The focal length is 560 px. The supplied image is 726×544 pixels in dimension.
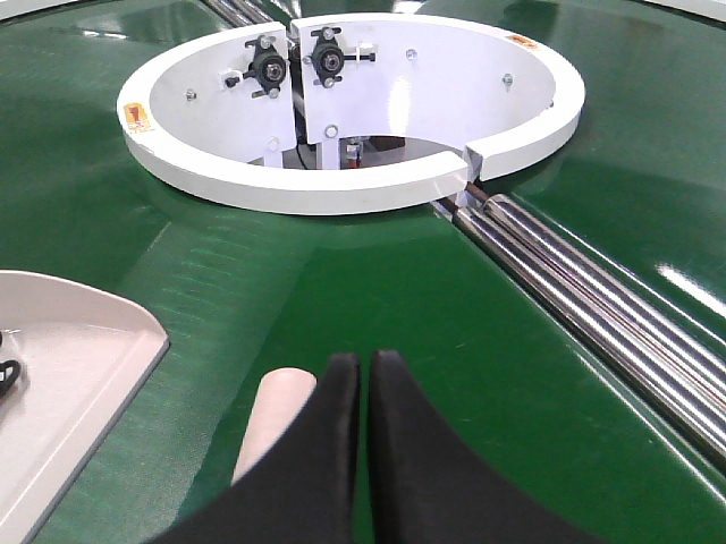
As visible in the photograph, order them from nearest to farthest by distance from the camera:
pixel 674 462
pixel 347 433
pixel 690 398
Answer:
pixel 347 433
pixel 674 462
pixel 690 398

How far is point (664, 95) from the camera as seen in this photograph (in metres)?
0.850

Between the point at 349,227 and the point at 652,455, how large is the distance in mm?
330

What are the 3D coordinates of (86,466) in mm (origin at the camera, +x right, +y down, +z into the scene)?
(-182, 140, 373)

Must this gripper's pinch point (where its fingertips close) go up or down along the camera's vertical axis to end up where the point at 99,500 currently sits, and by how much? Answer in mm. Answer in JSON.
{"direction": "down", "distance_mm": 124}

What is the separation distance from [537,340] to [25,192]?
568 millimetres

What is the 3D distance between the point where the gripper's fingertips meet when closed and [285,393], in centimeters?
23.7

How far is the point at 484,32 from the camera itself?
956 millimetres

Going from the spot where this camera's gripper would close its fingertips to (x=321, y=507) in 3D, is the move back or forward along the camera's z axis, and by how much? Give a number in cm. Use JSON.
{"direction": "back", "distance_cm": 5.4}

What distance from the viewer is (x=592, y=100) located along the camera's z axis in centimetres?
83.6

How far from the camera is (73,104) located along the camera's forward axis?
0.816 metres

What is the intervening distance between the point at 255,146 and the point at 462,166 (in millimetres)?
555

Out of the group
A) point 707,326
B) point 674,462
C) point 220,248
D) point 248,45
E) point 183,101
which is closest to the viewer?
point 674,462

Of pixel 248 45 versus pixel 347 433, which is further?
pixel 248 45

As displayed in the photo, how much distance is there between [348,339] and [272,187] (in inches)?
7.72

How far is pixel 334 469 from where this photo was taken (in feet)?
0.253

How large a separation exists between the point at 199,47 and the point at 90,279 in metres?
0.514

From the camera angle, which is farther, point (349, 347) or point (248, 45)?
point (248, 45)

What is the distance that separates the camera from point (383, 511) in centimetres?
9.1

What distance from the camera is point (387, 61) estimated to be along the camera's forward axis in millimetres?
1047

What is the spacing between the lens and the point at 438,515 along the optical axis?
0.065 m

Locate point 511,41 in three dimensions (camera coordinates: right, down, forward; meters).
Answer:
(0.240, -0.348, 0.917)

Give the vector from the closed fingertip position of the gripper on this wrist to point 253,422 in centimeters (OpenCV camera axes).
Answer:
(-6.5, 7.0, 21.5)

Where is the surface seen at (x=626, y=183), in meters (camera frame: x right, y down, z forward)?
(0.304, -0.083, 0.653)

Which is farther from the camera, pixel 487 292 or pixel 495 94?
pixel 495 94

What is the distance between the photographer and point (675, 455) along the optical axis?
0.378 meters

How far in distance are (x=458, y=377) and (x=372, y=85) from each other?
0.771 meters
